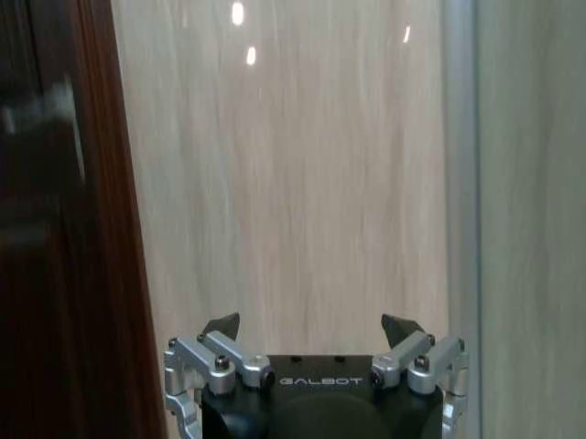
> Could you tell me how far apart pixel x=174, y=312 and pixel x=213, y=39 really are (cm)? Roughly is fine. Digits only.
38
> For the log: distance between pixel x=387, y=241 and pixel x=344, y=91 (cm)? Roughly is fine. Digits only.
22
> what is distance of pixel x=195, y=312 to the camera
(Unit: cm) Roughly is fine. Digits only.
55
